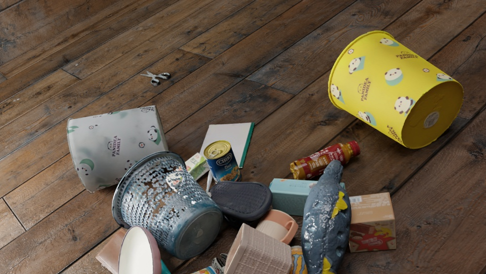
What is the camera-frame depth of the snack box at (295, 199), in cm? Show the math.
Edges: (270, 182), (317, 182)
Physical span across the line of sight ≈ 10.9 cm
Span in the image = 317 - 270 = 47 px
Focal length ≈ 460 px
Distance = focal length * physical span / span in the image = 460 * 10.9 / 47 = 106.7 cm
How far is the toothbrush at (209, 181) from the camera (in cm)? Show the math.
Edges: (211, 170), (207, 194)
Physical span across the line of sight ≈ 6.3 cm
Span in the image = sqrt((211 - 207)^2 + (194 - 170)^2) = 24 px
Distance = focal length * physical span / span in the image = 460 * 6.3 / 24 = 120.8 cm
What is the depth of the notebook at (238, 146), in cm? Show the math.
Edges: (253, 122), (240, 168)
Physical span across the line of sight ≈ 14.2 cm
Span in the image = sqrt((253 - 240)^2 + (168 - 122)^2) = 48 px
Distance = focal length * physical span / span in the image = 460 * 14.2 / 48 = 136.1 cm
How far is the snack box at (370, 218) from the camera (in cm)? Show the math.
Edges: (373, 193), (373, 251)
Physical span across the line of sight ≈ 11.9 cm
Span in the image = 251 - 193 = 58 px
Distance = focal length * physical span / span in the image = 460 * 11.9 / 58 = 94.4 cm
